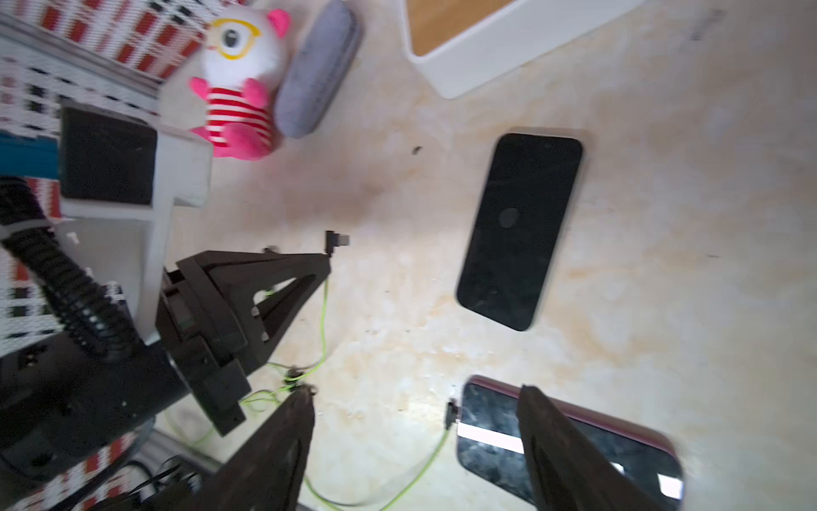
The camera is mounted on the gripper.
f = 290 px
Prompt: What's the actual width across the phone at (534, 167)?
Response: 6.8 cm, roughly.

